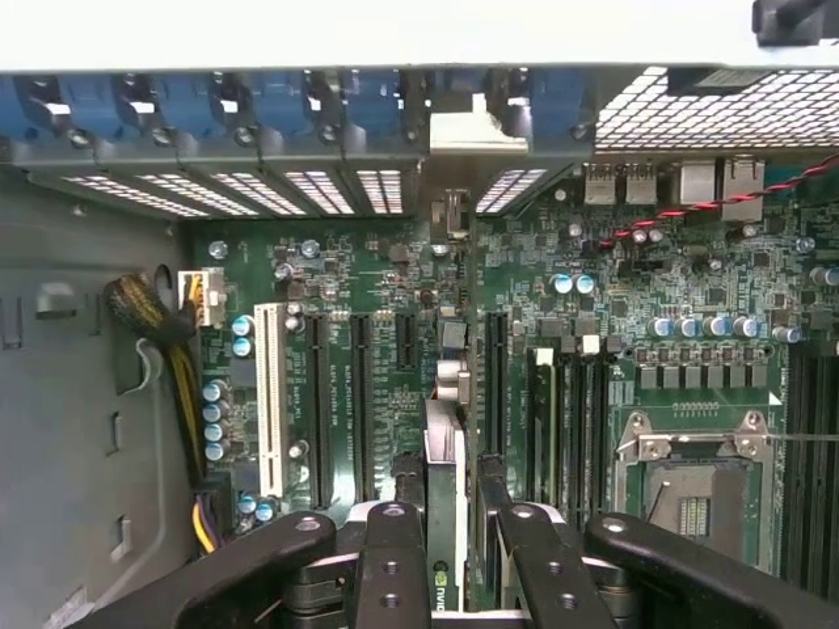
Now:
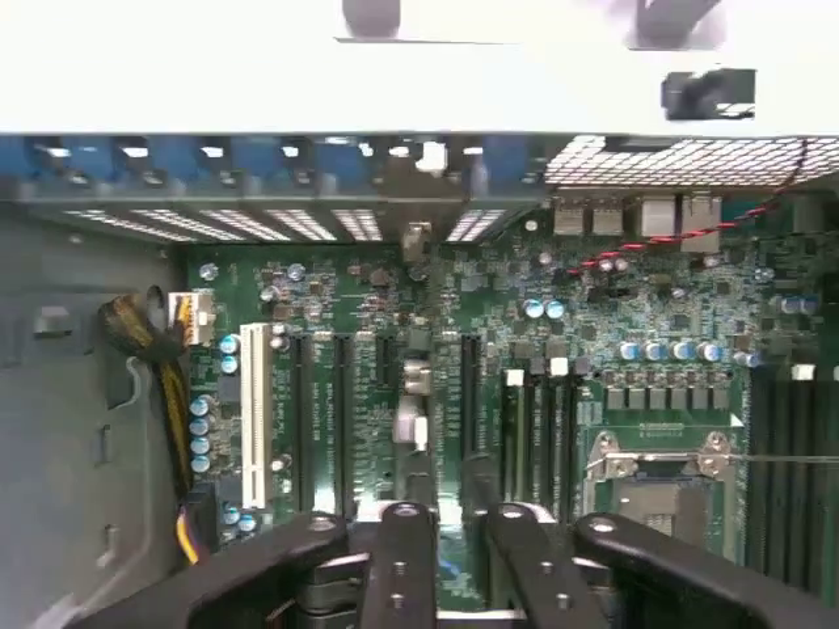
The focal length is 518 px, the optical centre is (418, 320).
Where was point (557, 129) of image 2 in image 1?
[631, 58]
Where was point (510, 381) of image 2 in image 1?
[540, 361]
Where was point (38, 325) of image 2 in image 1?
[42, 304]
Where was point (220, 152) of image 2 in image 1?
[238, 107]
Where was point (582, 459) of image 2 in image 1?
[614, 441]
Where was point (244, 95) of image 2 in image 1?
[271, 23]
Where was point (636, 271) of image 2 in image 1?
[670, 243]
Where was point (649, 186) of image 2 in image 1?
[689, 149]
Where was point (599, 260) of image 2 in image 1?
[633, 230]
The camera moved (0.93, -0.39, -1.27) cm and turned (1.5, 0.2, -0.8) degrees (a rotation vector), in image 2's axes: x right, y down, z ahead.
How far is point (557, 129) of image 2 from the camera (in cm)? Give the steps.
Same point in image 1: (631, 58)
Lens distortion: small
Without the rotation = (631, 58) rotated by (-1.5, -0.2, 0.8) degrees = (630, 78)
Disparity in x = 630 − 557 = 73 px
Pixels from centre = 630 − 418 = 212 px
Depth = (focal length × move right − pixels from centre × move ahead) / disparity = (518 × 0.93 − 212 × (-1.27)) / 73 = (481.74 − (-269.24)) / 73 = 750.98 / 73 = 10.3 cm
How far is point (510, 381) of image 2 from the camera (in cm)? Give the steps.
Same point in image 1: (540, 361)
Lens distortion: small
Without the rotation = (540, 361) rotated by (-1.5, -0.2, 0.8) degrees = (538, 376)
Disparity in x = 538 − 510 = 28 px
Pixels from centre = 538 − 418 = 120 px
Depth = (focal length × move right − pixels from centre × move ahead) / disparity = (518 × 0.93 − 120 × (-1.27)) / 28 = (481.74 − (-152.4)) / 28 = 634.14 / 28 = 22.6 cm
